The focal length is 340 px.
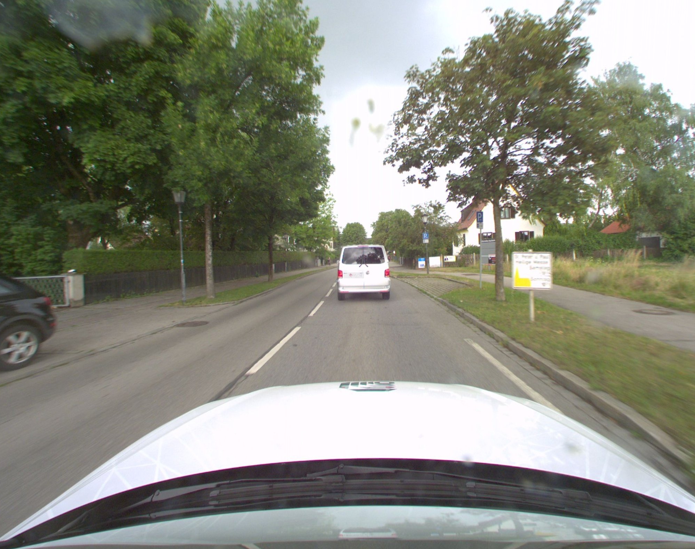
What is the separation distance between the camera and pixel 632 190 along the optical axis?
2537 cm

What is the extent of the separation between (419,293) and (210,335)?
8760 millimetres

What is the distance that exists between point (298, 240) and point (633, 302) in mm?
46544

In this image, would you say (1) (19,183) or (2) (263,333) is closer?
(2) (263,333)

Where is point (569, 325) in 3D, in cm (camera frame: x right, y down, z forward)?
(426, 96, 633)

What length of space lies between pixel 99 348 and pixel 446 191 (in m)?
8.06

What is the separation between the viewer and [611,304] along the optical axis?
28.9 feet

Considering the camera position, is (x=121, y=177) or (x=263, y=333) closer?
(x=263, y=333)

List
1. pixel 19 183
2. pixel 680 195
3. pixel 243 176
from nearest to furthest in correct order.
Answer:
pixel 243 176
pixel 19 183
pixel 680 195

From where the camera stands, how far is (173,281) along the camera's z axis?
57.7ft

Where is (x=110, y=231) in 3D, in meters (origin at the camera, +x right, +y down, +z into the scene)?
(-11.93, -2.17, 17.44)

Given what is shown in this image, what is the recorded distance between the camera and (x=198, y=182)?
34.7 ft

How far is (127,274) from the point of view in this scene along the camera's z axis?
14486 millimetres

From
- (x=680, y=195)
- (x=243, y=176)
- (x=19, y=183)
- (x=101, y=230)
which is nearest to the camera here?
(x=243, y=176)

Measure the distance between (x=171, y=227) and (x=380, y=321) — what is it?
1929 centimetres

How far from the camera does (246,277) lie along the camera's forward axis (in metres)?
26.5

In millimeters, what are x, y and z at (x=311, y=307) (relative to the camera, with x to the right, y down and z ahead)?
(-1104, 1000, 10481)

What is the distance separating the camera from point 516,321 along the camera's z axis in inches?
264

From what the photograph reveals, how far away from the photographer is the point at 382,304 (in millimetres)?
10877

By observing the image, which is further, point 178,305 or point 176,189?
point 178,305

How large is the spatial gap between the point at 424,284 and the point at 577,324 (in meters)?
10.9

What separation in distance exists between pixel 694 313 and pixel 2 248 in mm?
20937

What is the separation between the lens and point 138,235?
1979 centimetres
